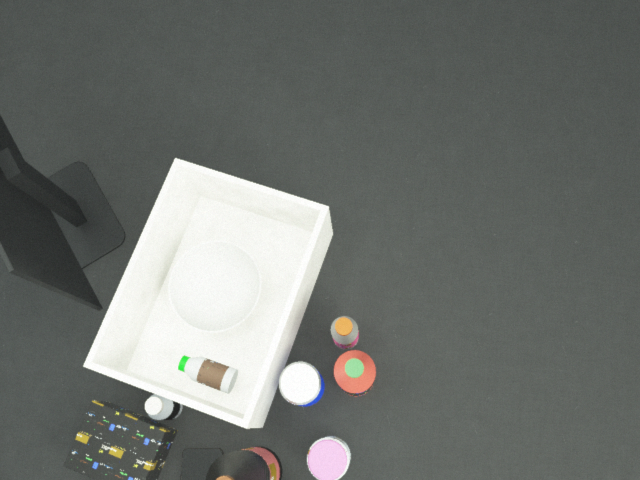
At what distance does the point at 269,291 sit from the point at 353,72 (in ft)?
1.686

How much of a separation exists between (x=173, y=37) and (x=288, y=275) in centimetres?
61.8

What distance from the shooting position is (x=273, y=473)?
106.4 cm

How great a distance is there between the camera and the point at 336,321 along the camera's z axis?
43.44 inches

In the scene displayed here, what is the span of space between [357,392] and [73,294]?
493 millimetres

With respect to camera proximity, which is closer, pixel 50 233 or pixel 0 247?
pixel 0 247

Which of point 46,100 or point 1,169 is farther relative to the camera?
point 46,100

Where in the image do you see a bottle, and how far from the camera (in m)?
(345, 332), 1.097 m

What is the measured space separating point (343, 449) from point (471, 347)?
33.3 centimetres

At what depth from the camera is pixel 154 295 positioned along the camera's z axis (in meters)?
1.262

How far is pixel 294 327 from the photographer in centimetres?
119.2

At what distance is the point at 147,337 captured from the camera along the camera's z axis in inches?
49.61

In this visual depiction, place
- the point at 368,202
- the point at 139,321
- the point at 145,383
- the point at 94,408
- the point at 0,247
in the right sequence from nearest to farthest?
the point at 0,247 < the point at 145,383 < the point at 94,408 < the point at 139,321 < the point at 368,202

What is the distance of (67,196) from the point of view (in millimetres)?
1290

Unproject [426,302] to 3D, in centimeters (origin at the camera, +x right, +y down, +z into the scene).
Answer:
(20.7, 12.2, 124.6)

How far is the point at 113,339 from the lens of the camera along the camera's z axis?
1.141 meters

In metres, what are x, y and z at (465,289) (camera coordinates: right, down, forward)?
(0.284, 0.097, 1.248)

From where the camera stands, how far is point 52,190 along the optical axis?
1.202m

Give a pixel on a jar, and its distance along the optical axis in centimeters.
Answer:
[328,458], 104.1 centimeters
